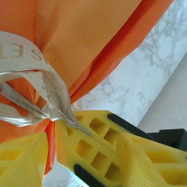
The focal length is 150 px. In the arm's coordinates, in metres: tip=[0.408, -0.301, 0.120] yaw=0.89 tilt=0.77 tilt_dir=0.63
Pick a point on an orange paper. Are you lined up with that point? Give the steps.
Orange paper: at (85, 39)
Spot straight below the gripper: (67, 126)
Error right in the image ≈ 0.035 m
Error up in the image ≈ 0.045 m
Image right, in the arm's axes = (cos(yaw), sin(yaw)) = (cos(0.89), sin(0.89)) = (0.629, 0.777)
Image up, in the arm's axes = (-sin(yaw), cos(yaw)) = (-0.777, 0.629)
Move = error right × image right + error up × image up = 0.035 × (0.629, 0.777) + 0.045 × (-0.777, 0.629) = (-0.013, 0.056) m
Target = tip + move = (0.408, -0.301) + (-0.013, 0.056) = (0.395, -0.245) m
Length of the move = √((-0.013)² + 0.056²) = 0.057 m
Lined up (within 0.02 m)? 0.057 ≥ 0.02, so no
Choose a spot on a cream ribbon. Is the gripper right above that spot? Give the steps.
Cream ribbon: at (15, 54)
Spot straight below the gripper: (67, 126)
Error right in the image ≈ -0.012 m
Error up in the image ≈ 0.046 m
Image right, in the arm's axes = (cos(yaw), sin(yaw)) = (cos(0.89), sin(0.89)) = (0.629, 0.777)
Image up, in the arm's axes = (-sin(yaw), cos(yaw)) = (-0.777, 0.629)
Move = error right × image right + error up × image up = -0.012 × (0.629, 0.777) + 0.046 × (-0.777, 0.629) = (-0.043, 0.020) m
Target = tip + move = (0.408, -0.301) + (-0.043, 0.020) = (0.365, -0.281) m
Length of the move = √((-0.043)² + 0.020²) = 0.047 m
Lined up (within 0.02 m)? 0.047 ≥ 0.02, so no
